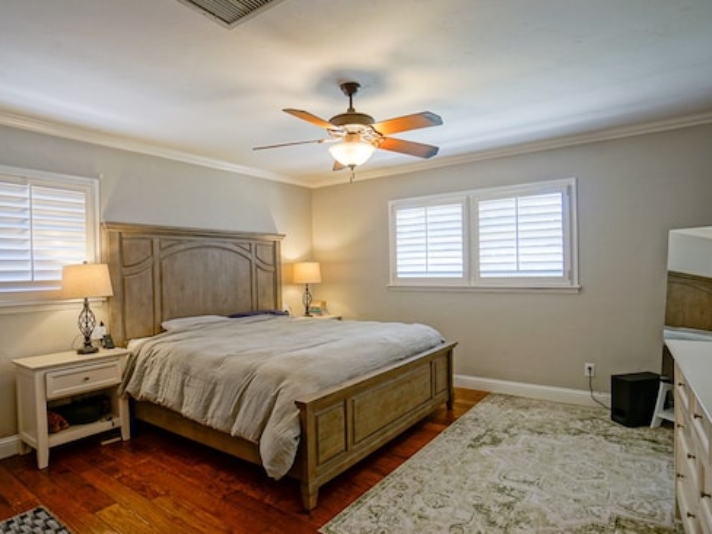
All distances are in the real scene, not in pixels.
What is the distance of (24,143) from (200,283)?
1.90 metres

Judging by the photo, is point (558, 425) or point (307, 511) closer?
point (307, 511)

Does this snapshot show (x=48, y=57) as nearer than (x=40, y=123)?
Yes

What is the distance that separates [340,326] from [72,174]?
2696 millimetres

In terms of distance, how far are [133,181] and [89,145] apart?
1.53ft

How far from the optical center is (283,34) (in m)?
2.36

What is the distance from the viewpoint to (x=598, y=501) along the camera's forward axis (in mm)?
2573

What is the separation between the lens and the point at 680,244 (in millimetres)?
3867

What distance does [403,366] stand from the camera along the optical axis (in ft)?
11.1

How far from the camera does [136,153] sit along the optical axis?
13.9 feet

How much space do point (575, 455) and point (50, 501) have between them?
3481 mm

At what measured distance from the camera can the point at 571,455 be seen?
3181mm

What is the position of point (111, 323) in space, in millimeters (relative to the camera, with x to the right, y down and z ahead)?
(-2179, 504, 3889)

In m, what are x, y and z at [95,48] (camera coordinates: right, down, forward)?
(-1.43, -1.20, 2.46)

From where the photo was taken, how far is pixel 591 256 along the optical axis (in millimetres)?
4276

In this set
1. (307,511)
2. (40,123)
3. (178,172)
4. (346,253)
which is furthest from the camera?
(346,253)

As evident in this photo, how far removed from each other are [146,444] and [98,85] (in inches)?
106

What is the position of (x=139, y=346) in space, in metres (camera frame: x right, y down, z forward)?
(-1.81, 0.67, 3.64)

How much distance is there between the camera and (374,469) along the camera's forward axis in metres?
3.03

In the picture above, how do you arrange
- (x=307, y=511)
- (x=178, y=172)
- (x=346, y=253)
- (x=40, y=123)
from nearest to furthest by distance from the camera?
(x=307, y=511) → (x=40, y=123) → (x=178, y=172) → (x=346, y=253)

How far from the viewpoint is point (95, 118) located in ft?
11.7

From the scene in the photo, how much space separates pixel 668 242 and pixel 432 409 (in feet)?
8.19

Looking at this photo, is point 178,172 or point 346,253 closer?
point 178,172
